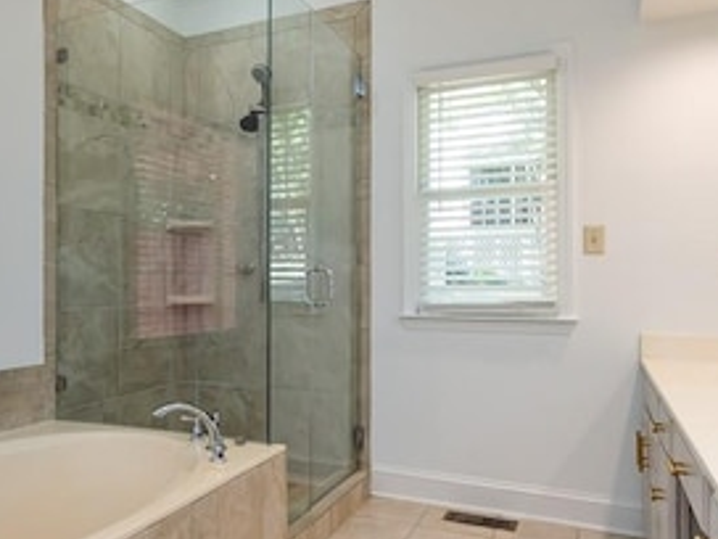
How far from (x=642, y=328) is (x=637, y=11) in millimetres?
1243

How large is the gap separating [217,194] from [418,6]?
48.8 inches

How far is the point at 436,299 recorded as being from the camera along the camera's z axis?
10.7ft

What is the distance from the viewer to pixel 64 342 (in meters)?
2.60

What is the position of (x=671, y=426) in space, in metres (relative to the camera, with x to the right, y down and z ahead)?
(0.78, 0.41, 2.04)

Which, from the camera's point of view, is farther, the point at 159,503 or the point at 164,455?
the point at 164,455

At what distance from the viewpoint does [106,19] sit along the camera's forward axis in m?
2.91

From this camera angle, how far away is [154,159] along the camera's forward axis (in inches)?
119

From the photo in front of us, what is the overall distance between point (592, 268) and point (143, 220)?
1.89 meters

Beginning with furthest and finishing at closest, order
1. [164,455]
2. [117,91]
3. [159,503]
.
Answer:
[117,91], [164,455], [159,503]

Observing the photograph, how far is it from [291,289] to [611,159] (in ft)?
4.50

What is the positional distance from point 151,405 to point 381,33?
2000mm

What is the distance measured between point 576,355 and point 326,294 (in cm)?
105

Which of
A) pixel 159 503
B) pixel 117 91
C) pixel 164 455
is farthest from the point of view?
pixel 117 91

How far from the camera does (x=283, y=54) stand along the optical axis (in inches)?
119

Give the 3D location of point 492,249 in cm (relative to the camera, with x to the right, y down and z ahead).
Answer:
(53, -8, 319)

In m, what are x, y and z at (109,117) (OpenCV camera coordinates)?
(-1.09, -0.66, 2.86)

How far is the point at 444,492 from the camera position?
10.7 ft

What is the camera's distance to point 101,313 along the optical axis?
280 cm

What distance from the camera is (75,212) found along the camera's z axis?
2682 mm

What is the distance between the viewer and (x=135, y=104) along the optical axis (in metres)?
2.99

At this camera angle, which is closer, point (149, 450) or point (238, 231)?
point (149, 450)

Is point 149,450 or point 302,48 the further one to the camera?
point 302,48
